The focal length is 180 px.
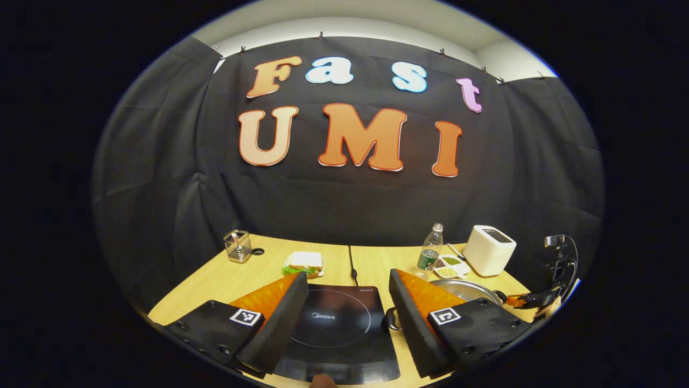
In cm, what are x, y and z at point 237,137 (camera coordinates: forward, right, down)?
(74.2, -56.9, -35.7)

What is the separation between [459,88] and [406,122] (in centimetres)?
54.4

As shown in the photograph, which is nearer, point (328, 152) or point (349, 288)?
point (349, 288)

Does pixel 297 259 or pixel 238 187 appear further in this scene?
pixel 238 187

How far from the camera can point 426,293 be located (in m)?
0.094

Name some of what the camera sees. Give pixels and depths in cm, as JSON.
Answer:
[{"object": "black cooktop", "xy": [336, 323], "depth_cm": 27.0}]

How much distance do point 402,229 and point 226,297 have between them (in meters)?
0.833

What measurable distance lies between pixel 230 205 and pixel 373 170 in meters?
0.814

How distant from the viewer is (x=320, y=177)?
794mm

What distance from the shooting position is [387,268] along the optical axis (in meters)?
0.585

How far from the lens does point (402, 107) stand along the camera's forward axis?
72.1 cm

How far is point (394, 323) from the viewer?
25.2 cm

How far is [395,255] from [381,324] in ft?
1.432

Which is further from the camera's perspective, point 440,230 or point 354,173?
point 354,173

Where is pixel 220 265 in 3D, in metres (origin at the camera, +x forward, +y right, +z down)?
(0.447, -0.437, 0.281)

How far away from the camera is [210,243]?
2.265ft

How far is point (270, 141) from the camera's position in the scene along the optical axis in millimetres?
750

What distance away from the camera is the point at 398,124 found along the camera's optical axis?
0.738 metres
